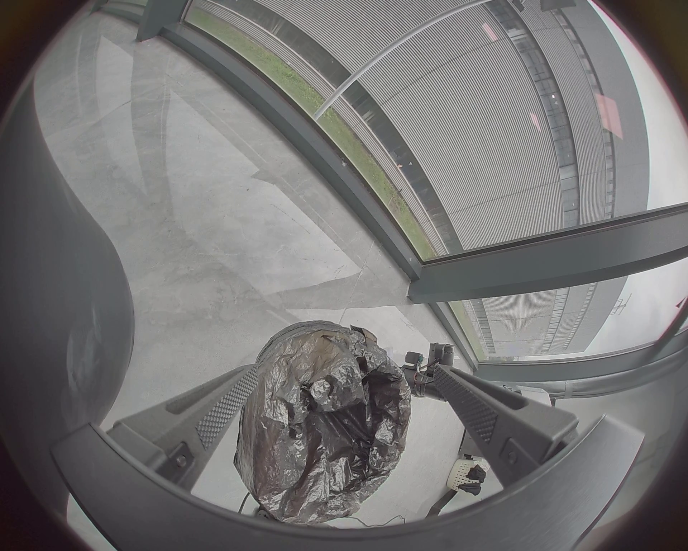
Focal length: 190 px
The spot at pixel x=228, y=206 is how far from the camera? 33.2 cm
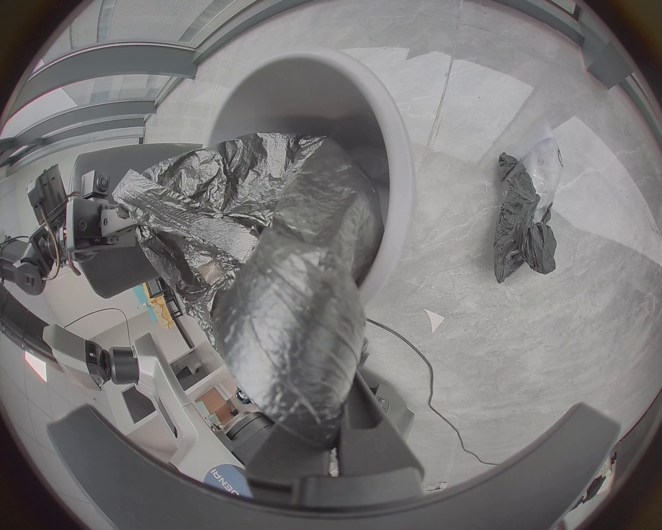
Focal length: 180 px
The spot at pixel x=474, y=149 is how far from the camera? 19.7 cm
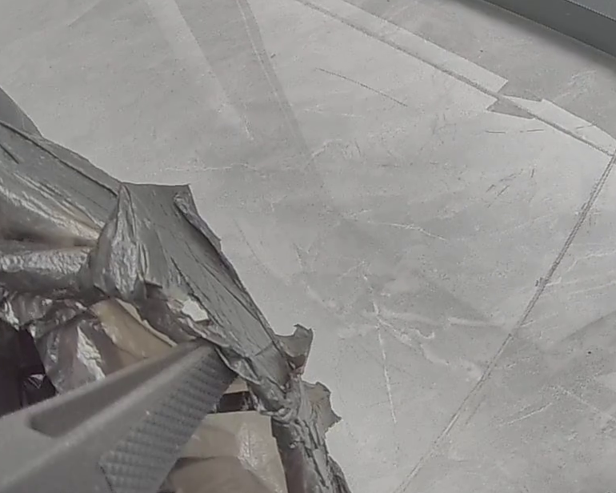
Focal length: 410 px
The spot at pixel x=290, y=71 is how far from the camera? 43.0 cm
